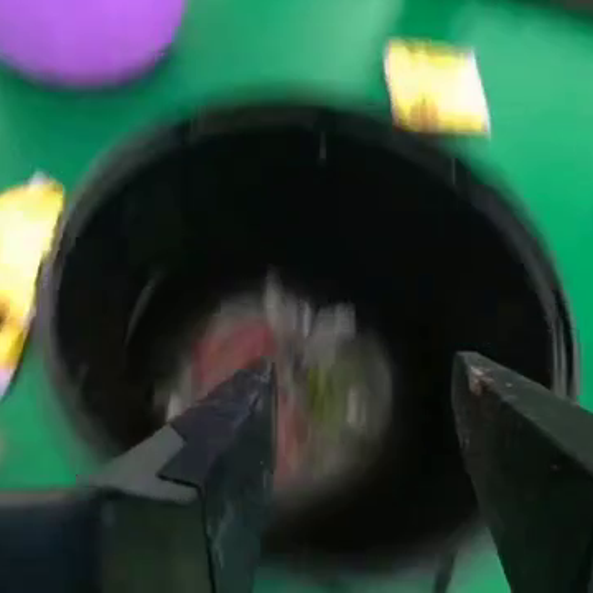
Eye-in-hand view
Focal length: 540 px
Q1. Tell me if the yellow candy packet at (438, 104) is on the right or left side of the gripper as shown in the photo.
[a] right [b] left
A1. a

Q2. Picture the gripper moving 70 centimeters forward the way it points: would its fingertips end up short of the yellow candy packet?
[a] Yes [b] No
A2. b

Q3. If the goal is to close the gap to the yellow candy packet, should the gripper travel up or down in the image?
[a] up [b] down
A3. a

